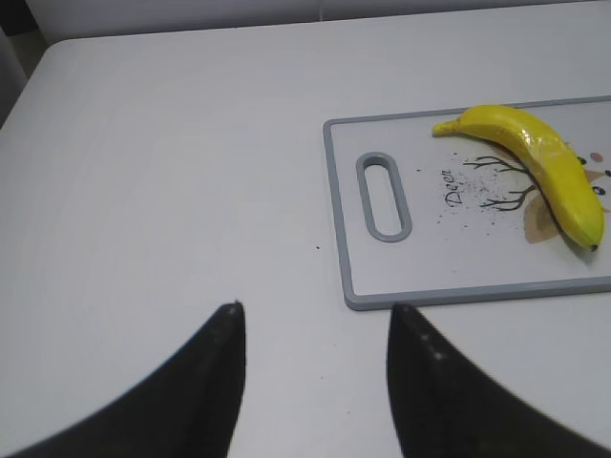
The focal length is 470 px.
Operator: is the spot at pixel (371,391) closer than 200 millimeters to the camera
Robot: no
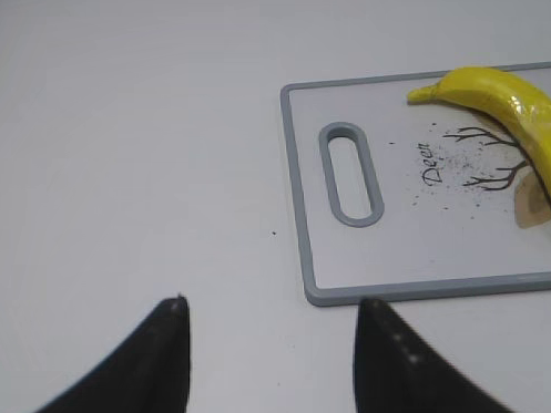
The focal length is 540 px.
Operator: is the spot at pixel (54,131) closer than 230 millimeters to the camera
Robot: no
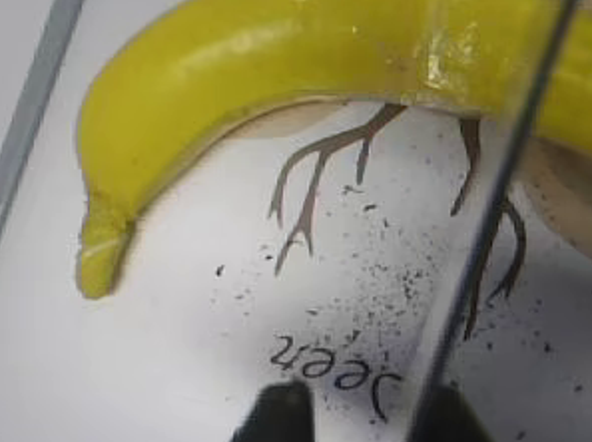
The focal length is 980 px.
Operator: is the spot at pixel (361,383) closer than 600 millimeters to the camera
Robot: yes
